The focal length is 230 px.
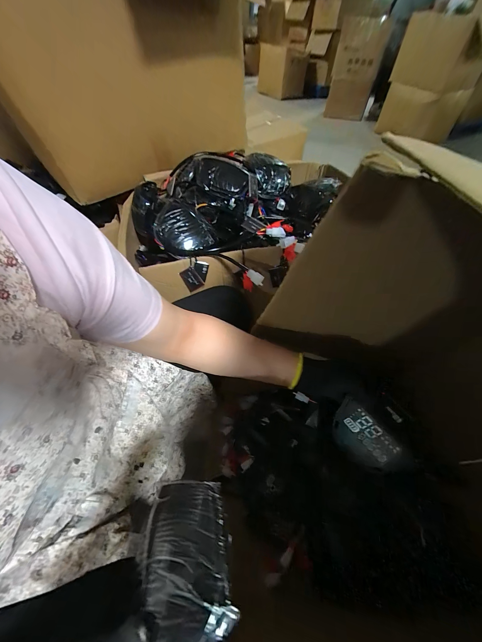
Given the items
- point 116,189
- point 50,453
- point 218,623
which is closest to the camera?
point 218,623

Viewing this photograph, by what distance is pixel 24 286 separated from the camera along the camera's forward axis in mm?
145

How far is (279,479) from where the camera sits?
1.798ft

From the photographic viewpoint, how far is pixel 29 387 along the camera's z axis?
0.182 meters

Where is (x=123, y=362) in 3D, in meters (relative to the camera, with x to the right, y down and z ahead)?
(-0.207, 0.073, 0.414)

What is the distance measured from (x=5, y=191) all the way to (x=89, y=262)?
0.200 feet

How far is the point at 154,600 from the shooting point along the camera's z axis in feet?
0.584

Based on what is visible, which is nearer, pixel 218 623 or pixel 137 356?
pixel 218 623

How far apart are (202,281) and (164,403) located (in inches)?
10.20

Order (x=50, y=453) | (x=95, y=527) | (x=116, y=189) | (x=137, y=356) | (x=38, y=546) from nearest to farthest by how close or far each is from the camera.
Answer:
(x=50, y=453), (x=38, y=546), (x=95, y=527), (x=137, y=356), (x=116, y=189)

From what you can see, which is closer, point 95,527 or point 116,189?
point 95,527

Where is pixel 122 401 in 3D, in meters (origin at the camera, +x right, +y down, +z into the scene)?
(-0.205, 0.140, 0.405)

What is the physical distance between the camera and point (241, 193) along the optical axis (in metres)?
0.544

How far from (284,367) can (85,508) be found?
1.131 ft

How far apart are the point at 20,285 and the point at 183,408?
45.4cm

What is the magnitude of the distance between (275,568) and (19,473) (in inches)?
19.92

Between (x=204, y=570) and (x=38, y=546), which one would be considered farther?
(x=38, y=546)

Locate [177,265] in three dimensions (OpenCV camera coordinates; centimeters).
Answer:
(-12.8, -11.2, 47.1)

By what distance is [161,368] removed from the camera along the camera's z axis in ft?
1.403

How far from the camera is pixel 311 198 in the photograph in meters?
0.580

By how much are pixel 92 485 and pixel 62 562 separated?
75 millimetres

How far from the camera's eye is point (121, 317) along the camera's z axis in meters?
0.241

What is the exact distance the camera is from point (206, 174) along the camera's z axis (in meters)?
0.532
